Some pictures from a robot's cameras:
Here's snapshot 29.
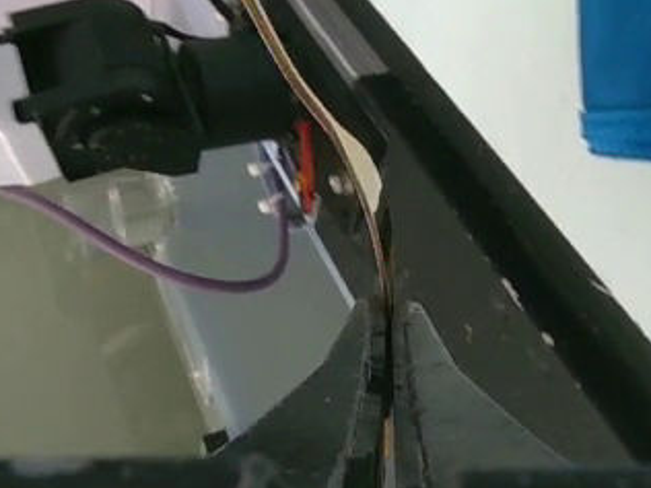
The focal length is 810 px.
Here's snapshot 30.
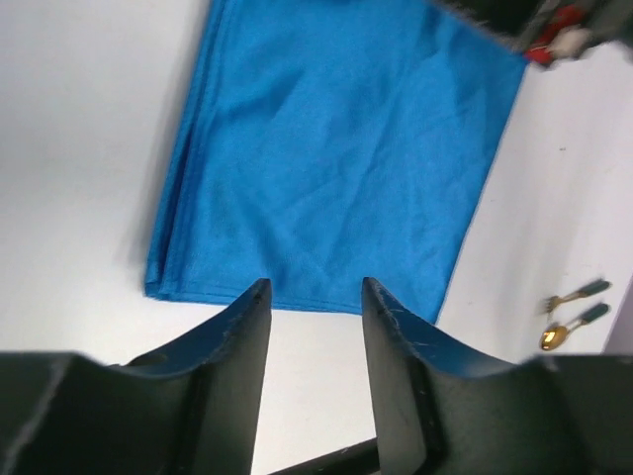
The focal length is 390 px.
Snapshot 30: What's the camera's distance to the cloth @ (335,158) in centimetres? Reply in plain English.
24.4 cm, roughly.

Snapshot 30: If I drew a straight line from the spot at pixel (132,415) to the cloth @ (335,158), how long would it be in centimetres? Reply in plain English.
Estimated: 21.4 cm.

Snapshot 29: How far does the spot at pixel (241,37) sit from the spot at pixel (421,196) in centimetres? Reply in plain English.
15.3 cm or so.

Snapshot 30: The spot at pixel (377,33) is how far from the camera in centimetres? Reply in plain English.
The camera is 23.5 cm from the spot at pixel (377,33).

